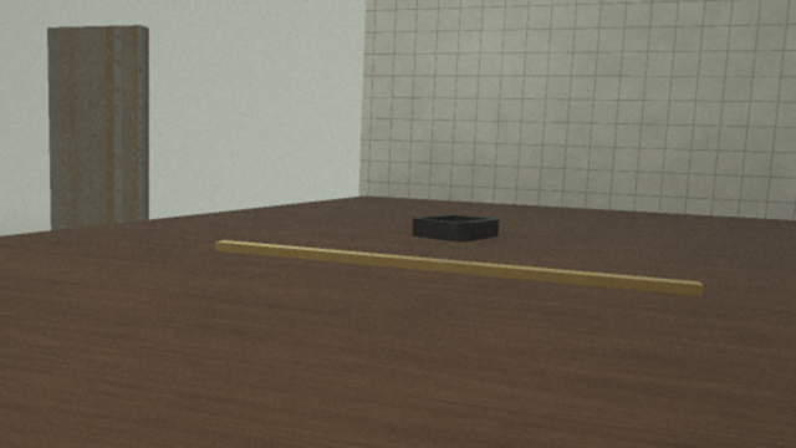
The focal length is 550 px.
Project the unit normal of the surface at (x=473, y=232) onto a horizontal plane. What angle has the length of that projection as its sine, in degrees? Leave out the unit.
90
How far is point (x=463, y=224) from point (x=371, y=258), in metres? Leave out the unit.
0.14
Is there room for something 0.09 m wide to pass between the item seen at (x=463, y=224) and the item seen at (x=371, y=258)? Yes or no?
Yes.
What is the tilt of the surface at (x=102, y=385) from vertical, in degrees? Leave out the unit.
90
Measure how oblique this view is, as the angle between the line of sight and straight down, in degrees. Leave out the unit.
84
